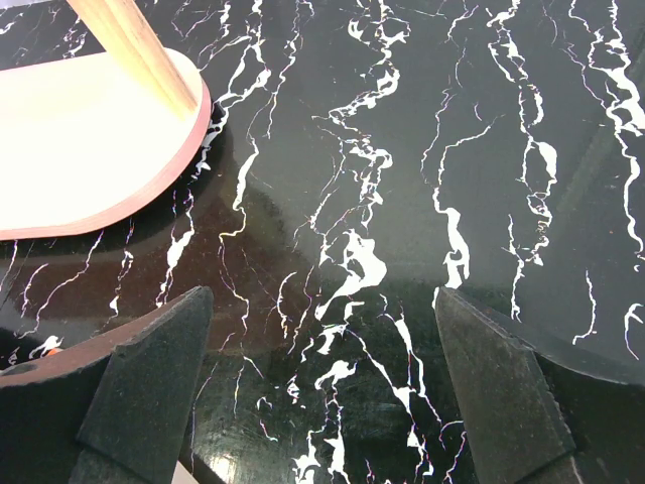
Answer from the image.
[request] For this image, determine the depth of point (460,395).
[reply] 123 millimetres
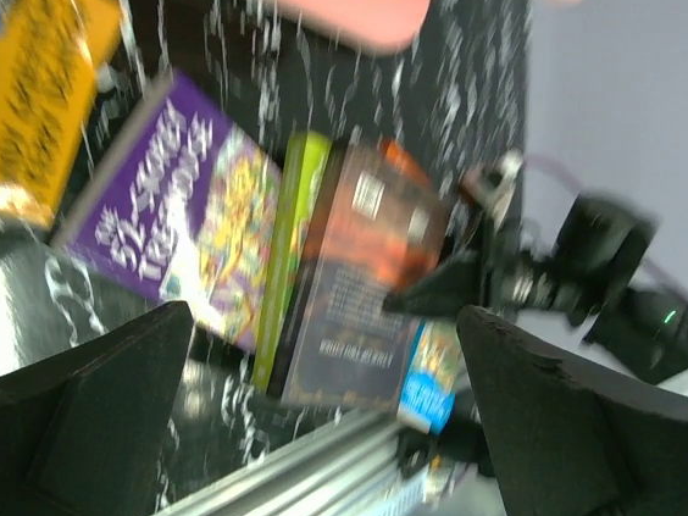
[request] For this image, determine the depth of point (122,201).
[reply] 281 millimetres
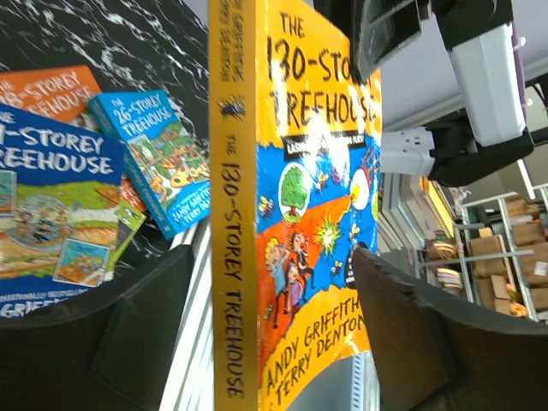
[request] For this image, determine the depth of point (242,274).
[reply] 128 millimetres
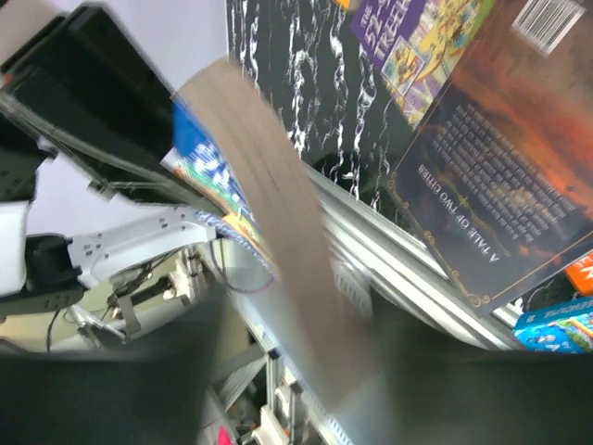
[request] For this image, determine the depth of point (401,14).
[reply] 320 millimetres
